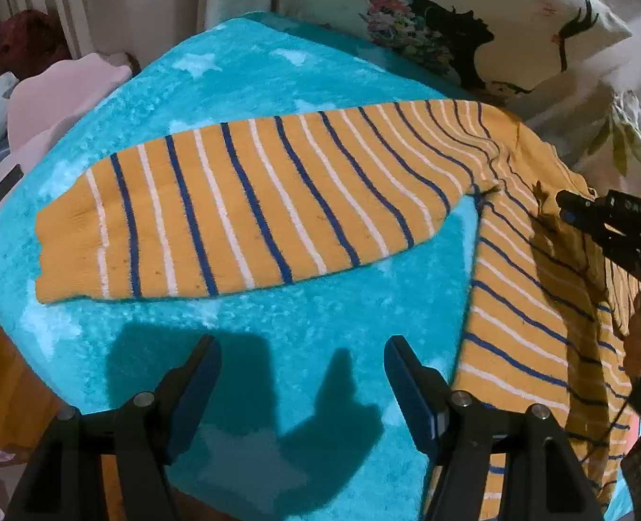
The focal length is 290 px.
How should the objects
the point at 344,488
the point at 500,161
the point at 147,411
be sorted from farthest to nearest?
1. the point at 500,161
2. the point at 344,488
3. the point at 147,411

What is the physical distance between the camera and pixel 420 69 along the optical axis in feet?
0.973

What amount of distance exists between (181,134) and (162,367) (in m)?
0.170

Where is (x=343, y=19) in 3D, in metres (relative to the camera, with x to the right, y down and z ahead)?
(0.034, -0.302, 0.275)

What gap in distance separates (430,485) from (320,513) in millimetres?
77

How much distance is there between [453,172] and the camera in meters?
0.225

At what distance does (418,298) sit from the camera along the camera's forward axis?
7.69 inches

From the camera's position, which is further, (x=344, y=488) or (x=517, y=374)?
(x=517, y=374)

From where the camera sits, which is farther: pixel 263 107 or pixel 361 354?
pixel 263 107

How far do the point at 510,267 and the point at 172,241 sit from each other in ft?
0.866

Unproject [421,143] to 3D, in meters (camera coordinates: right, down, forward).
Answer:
(0.092, -0.105, 0.236)

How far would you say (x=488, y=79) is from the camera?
0.282 m

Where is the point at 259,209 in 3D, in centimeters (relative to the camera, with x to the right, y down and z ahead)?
(-4.1, -3.4, 18.9)

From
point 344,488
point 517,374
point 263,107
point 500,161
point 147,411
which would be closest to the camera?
point 147,411

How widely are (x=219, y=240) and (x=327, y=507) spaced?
0.185 metres

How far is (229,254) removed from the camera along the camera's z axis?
175mm

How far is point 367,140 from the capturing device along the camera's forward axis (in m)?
0.227

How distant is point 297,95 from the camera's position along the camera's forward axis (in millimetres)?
234

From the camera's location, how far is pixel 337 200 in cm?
20.1

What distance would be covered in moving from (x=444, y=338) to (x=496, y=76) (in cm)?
33.6

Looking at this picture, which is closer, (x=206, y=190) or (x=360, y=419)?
(x=360, y=419)

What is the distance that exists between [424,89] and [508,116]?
133mm

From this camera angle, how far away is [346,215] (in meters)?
0.198
